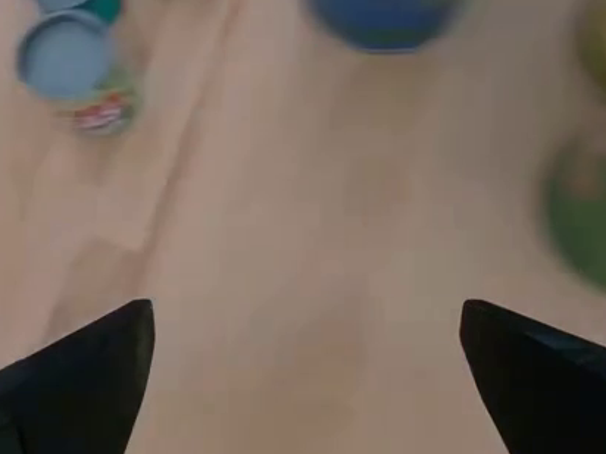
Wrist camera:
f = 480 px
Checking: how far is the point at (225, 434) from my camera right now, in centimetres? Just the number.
15.3
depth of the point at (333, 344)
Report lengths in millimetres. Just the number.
161
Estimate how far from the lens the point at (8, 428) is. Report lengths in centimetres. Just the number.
5.3
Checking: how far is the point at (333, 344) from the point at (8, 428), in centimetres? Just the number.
11.7
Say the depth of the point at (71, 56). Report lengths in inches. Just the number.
11.7
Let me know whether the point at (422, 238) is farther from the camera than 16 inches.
no
